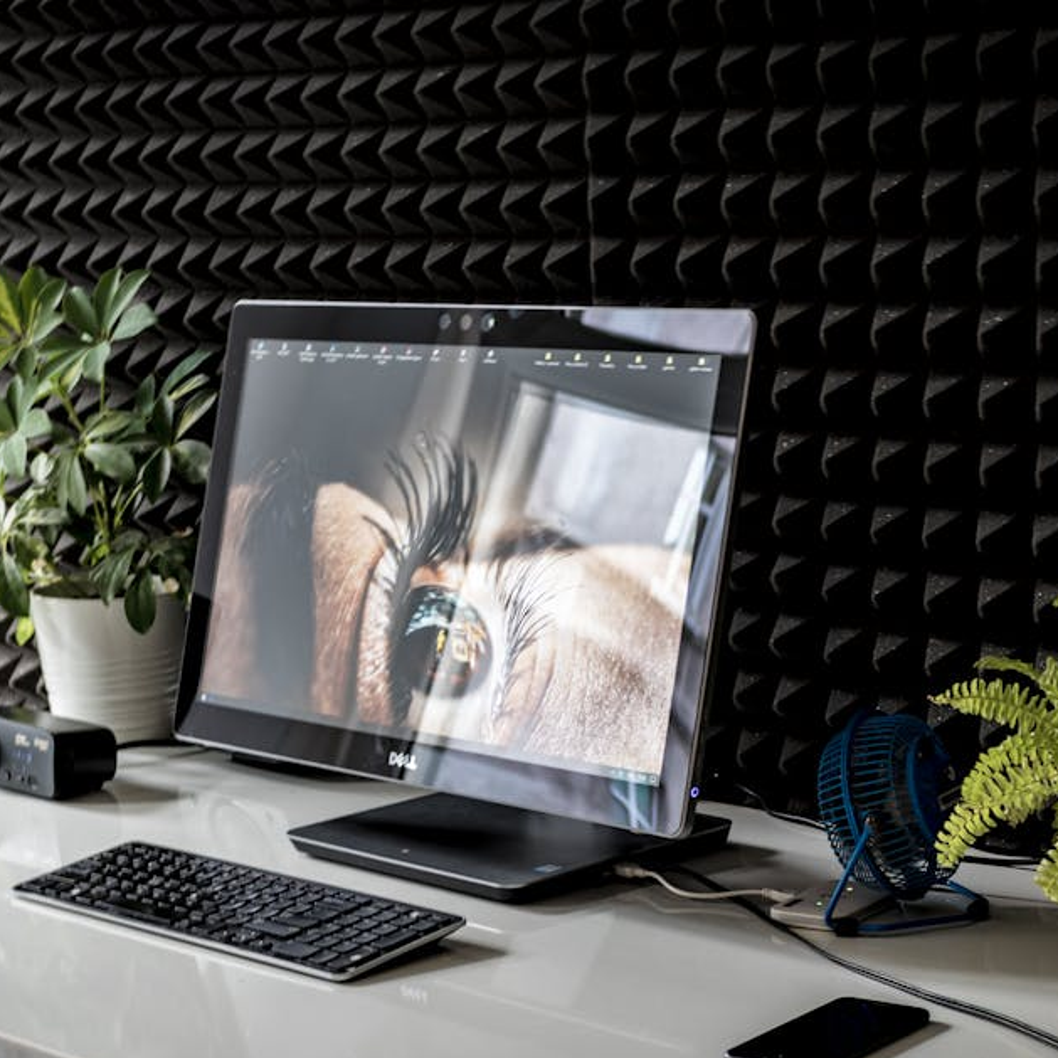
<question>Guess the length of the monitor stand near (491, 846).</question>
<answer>347 mm.</answer>
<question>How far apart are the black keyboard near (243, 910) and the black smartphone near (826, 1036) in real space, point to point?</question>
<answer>~473 mm</answer>
